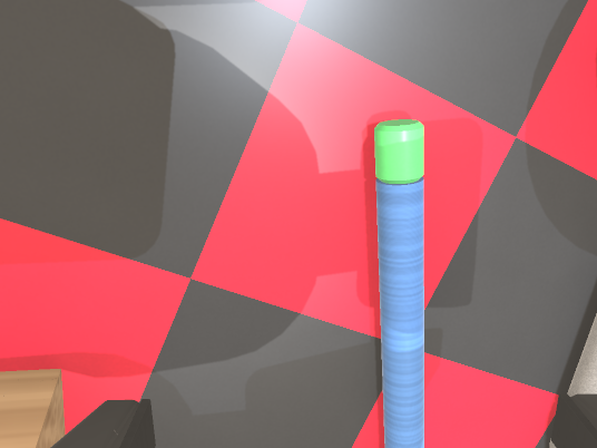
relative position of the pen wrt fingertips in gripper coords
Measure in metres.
right: 0.014 metres, up: 0.010 metres, forward: 0.028 metres
